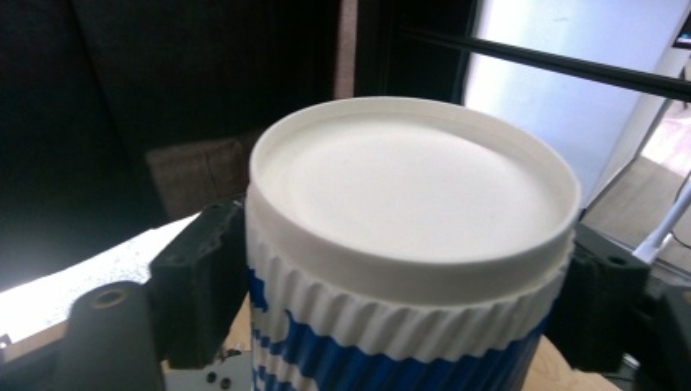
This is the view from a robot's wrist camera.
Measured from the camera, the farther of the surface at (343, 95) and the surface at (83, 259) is the surface at (343, 95).
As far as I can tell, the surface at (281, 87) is 1.38 metres from the camera.
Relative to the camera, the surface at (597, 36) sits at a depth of 1.30 metres.
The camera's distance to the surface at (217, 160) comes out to 1.35 metres.
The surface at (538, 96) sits 1.56 metres from the camera.
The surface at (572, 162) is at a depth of 1.56 metres.
